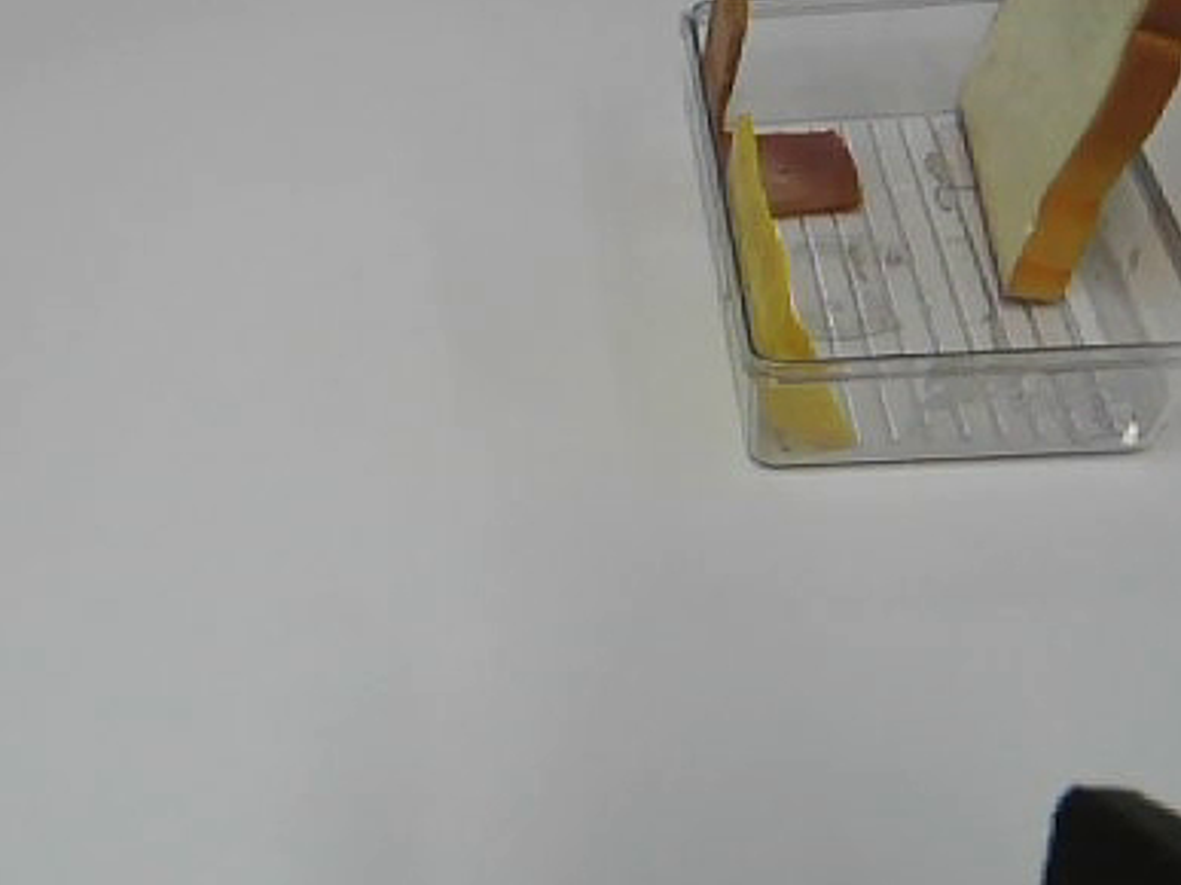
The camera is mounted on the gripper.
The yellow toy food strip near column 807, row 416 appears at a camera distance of 44.7 cm.
